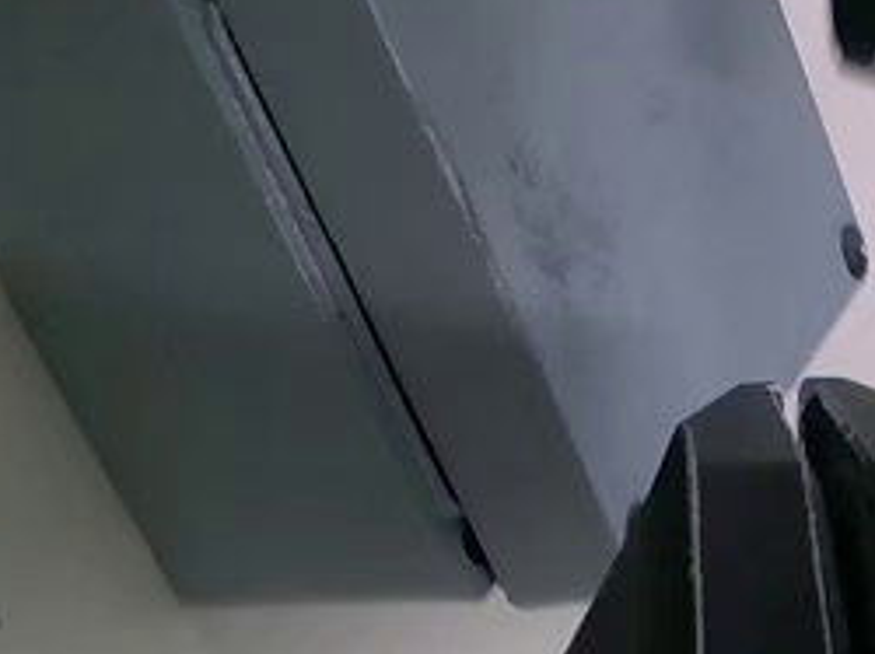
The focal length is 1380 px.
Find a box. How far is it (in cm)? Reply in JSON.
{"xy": [264, 229], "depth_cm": 11.9}
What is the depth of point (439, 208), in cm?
11.3
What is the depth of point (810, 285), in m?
0.16
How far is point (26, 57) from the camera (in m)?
0.12
